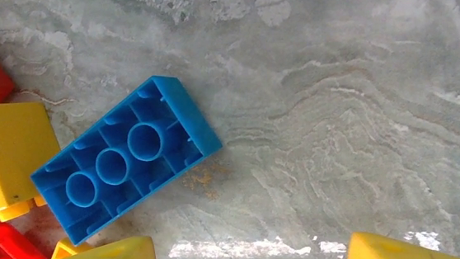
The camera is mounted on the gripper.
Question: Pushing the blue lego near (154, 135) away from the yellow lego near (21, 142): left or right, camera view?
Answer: Right

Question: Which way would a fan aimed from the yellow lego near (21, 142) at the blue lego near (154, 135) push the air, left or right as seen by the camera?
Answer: Right

